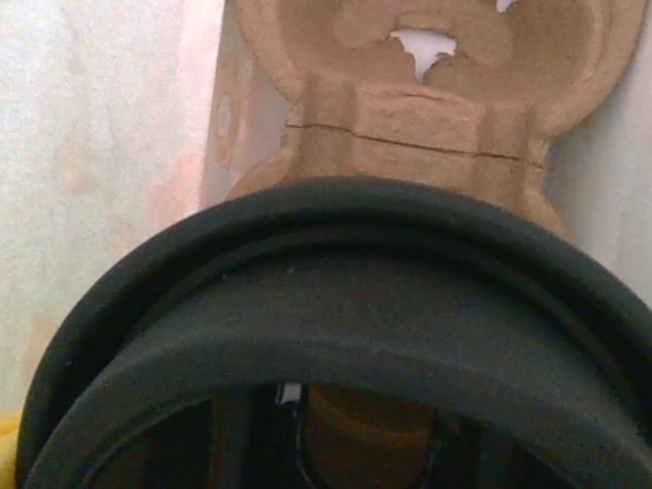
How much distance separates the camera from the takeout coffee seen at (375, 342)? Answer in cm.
approximately 5.0 cm
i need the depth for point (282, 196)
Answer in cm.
approximately 6.4 cm
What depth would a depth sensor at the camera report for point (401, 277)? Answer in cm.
approximately 6.1 cm
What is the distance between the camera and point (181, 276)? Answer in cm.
approximately 6.7 cm
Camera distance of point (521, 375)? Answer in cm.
approximately 5.1 cm
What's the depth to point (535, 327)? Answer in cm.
approximately 6.1 cm
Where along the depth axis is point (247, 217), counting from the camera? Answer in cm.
approximately 6.4 cm
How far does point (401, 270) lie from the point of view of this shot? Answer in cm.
approximately 6.2 cm
